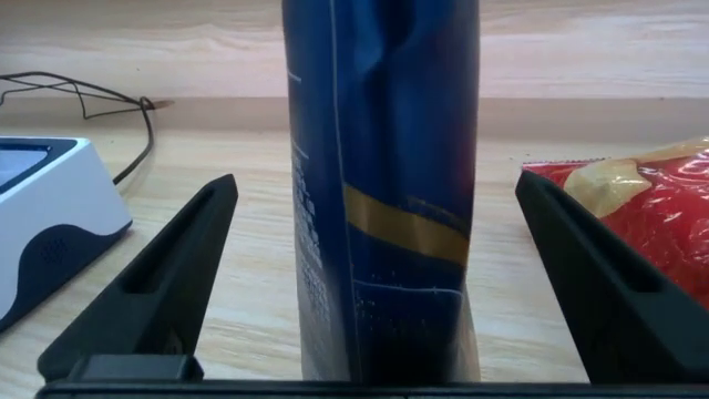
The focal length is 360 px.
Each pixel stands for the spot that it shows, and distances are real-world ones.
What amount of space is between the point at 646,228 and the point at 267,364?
173 mm

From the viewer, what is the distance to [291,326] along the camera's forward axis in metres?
0.179

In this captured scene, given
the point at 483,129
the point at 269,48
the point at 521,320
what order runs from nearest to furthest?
the point at 521,320 → the point at 483,129 → the point at 269,48

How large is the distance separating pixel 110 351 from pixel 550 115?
16.53 inches

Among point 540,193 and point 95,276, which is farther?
point 95,276

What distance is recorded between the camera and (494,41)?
0.408 metres

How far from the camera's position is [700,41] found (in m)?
0.361

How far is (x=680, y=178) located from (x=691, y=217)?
0.026 metres

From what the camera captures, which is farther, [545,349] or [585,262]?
[545,349]

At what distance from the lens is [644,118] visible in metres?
0.356

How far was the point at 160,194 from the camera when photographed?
304 millimetres

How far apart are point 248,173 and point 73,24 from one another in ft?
1.534

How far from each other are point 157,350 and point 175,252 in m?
0.025

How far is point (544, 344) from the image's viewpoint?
0.530 ft

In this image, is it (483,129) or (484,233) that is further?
(483,129)

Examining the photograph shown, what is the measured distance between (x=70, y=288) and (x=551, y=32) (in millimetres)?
484

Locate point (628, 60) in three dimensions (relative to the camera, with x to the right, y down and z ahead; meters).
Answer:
(0.298, -0.152, 0.385)

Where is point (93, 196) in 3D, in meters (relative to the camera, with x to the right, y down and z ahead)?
(-0.165, -0.003, 0.228)

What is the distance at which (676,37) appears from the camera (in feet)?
1.193

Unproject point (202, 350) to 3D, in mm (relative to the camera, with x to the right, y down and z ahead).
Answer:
(-72, 71, 171)

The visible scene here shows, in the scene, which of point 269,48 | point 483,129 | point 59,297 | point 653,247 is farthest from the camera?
point 269,48

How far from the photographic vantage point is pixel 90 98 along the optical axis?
1.913 ft

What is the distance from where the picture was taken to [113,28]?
53.0cm
